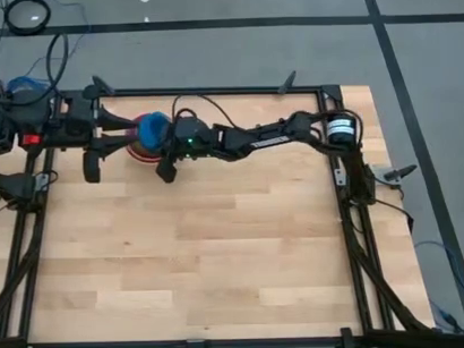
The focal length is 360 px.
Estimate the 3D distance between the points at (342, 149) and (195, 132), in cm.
31.4
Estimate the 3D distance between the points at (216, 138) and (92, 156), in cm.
34.4
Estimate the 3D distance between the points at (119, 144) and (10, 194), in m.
0.392
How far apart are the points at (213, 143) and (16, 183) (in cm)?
49.7
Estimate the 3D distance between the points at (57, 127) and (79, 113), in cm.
6.9
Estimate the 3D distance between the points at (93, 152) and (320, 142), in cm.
44.4
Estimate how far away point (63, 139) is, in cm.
64.4
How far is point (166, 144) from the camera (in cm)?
88.3
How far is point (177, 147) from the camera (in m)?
0.920
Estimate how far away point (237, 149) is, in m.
0.840
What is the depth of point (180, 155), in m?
0.942
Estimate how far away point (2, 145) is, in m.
0.615
